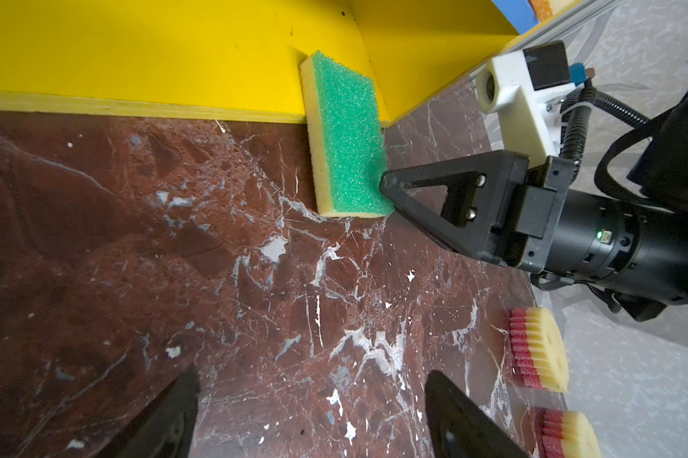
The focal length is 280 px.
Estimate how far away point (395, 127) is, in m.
0.33
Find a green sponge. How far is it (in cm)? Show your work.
Location: (344, 140)
Endpoints: (333, 60), (357, 216)
Size in the image = sqrt((357 - 333)^2 + (216 - 60)^2) = 158 px
True size: about 11.9 cm
Distance = focal length * true size / size in the image = 280 * 11.9 / 158 = 21.1 cm
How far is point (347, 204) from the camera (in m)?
0.20
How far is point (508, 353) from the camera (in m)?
0.38
